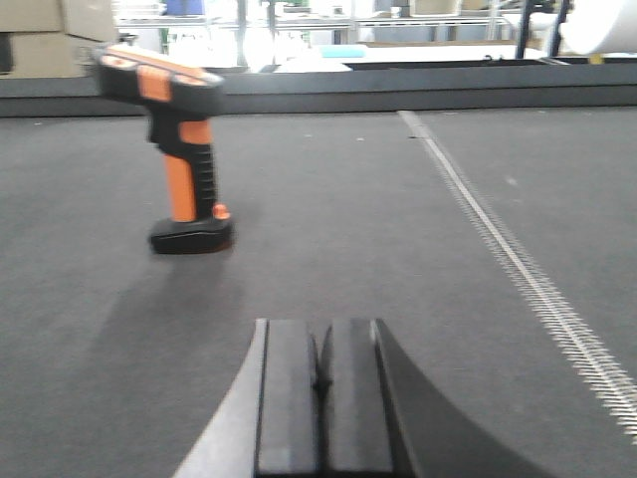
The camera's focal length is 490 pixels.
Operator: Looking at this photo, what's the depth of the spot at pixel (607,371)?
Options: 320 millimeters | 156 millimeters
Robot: 320 millimeters
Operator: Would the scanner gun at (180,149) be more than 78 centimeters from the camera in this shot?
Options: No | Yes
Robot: No
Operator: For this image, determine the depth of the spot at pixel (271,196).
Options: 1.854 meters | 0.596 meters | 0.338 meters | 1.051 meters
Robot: 0.596 meters
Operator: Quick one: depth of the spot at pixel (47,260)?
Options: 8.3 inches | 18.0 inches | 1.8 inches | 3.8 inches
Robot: 18.0 inches
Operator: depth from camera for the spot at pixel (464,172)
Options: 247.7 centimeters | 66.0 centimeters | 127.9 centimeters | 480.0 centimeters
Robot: 66.0 centimeters
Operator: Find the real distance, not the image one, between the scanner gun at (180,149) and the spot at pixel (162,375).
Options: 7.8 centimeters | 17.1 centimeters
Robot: 17.1 centimeters
